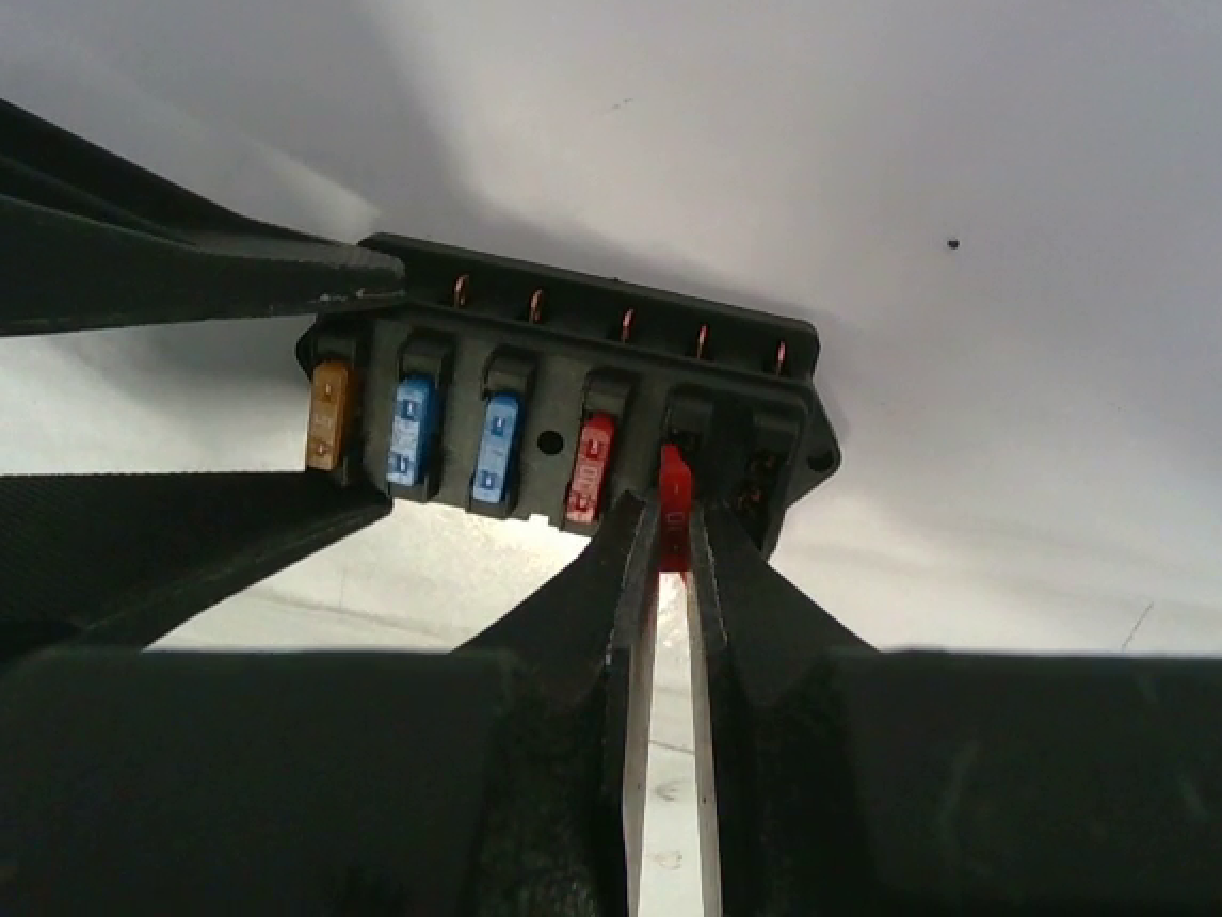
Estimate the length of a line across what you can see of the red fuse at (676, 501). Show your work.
True size ≈ 2.3 cm
Edge pixels: (676, 444), (676, 570)
Size in pixels = 570 - 444 = 126 px
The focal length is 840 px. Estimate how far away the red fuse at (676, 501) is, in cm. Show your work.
Depth = focal length * true size / size in pixels = 840 * 2.3 / 126 = 15.3 cm
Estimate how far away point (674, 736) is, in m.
0.210
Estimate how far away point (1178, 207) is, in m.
0.160
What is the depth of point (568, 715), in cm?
5.3
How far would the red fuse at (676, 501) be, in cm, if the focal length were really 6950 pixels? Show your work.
Depth = focal length * true size / size in pixels = 6950 * 2.3 / 126 = 126.9 cm
